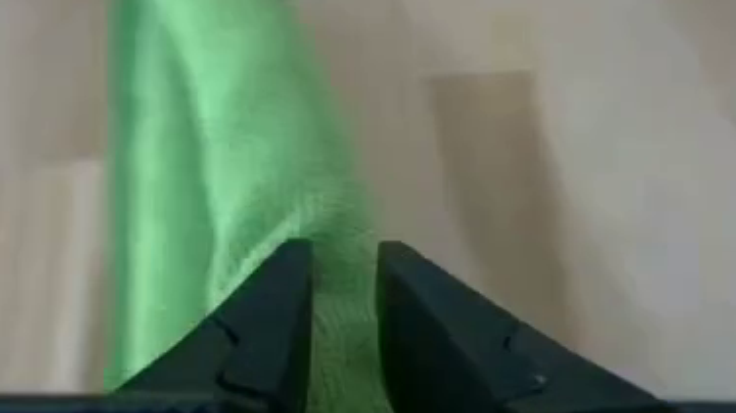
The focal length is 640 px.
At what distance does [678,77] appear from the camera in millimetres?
190

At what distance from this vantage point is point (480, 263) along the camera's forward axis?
0.158 metres

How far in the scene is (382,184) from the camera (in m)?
0.167

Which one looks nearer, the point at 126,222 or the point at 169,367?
the point at 169,367

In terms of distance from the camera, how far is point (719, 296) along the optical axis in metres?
0.157

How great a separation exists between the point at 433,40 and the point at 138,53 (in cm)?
9.0

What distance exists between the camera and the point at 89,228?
0.155 meters

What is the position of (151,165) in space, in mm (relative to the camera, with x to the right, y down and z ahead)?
(-56, -11, 160)

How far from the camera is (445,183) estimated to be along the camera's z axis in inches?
6.61

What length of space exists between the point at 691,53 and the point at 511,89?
2.23 inches

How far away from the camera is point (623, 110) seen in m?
0.183

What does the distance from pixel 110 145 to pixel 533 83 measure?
0.396ft

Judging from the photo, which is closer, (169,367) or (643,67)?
(169,367)

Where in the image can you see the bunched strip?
[339,275]

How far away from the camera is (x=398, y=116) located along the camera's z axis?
17.8 centimetres

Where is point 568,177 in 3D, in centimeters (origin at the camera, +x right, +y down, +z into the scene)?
(5.1, -0.8, 17.1)

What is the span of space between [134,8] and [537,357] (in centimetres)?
17.3

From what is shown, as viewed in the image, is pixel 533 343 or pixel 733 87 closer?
pixel 533 343
